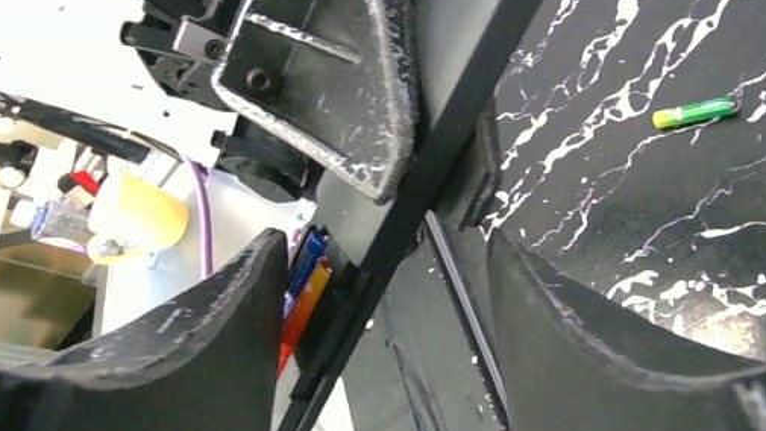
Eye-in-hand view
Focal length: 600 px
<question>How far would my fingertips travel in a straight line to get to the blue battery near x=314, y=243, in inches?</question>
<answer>0.9</answer>
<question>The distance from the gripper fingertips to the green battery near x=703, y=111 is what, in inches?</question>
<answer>10.1</answer>
